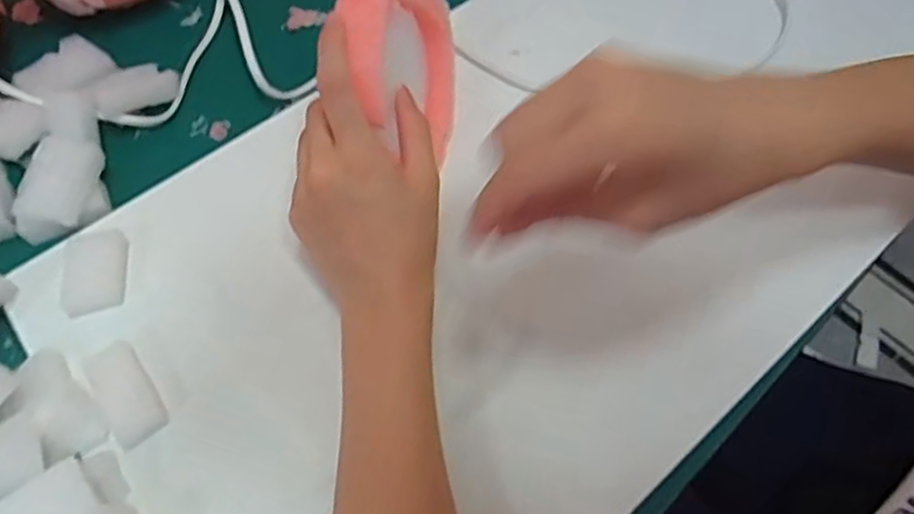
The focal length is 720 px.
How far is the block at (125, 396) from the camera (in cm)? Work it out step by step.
Endpoints: (100, 351), (146, 439)
True span ≈ 4.8 cm
Apparent span = √((146 − 100)² + (439 − 351)²) = 99 px
Depth = focal length × true span / apparent span = 720 × 4.8 / 99 = 34.9 cm
